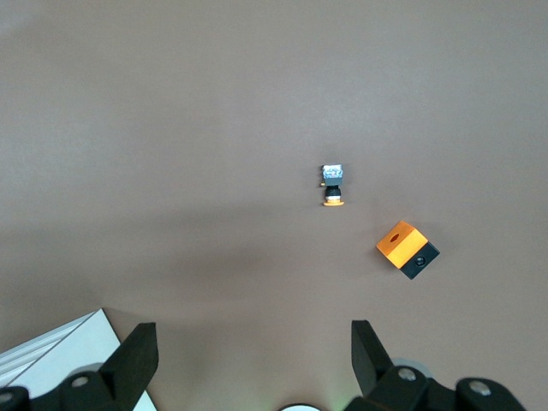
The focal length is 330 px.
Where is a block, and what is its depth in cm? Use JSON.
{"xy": [404, 246], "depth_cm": 58.1}
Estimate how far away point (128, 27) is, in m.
0.609
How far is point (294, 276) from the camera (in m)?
0.678
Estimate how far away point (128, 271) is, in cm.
69.1
